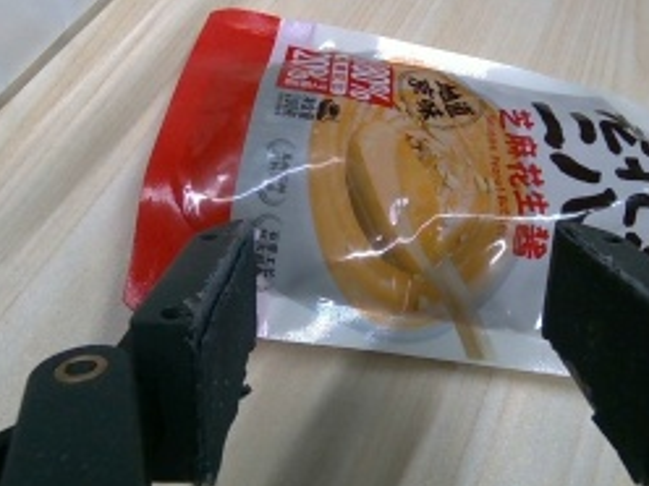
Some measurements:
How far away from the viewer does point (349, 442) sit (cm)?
12.6
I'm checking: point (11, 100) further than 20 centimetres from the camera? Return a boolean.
false
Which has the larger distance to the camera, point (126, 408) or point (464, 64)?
point (464, 64)
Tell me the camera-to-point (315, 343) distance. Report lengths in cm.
13.3
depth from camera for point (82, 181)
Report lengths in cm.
14.3
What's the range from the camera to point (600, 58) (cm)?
17.8
